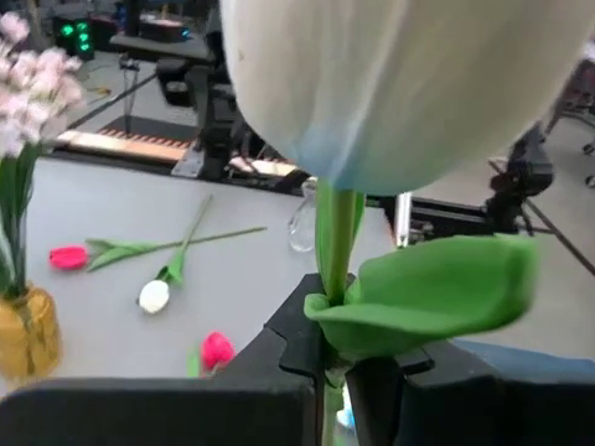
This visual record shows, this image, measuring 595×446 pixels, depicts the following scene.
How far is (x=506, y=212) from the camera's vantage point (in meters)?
0.836

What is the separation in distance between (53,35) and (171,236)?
459.0 centimetres

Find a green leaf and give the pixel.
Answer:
(428, 297)

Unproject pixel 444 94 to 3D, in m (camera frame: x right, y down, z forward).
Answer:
(0.023, -0.020, 0.065)

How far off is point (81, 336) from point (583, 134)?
6224mm

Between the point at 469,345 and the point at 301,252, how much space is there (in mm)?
395

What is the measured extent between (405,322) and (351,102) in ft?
0.122

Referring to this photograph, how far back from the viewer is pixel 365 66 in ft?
0.208

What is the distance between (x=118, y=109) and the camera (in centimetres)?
338.2

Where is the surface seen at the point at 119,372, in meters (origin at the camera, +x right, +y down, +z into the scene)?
(-0.193, 0.162, 0.428)

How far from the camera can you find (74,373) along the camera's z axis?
41.7 centimetres

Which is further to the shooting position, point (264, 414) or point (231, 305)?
point (231, 305)

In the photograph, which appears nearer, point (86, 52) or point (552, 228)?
point (552, 228)

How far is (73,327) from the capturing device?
1.529 feet

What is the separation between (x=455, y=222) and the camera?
847 millimetres

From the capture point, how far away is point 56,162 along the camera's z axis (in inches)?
31.25

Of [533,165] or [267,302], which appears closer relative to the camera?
[267,302]

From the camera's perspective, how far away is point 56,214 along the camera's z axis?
648mm
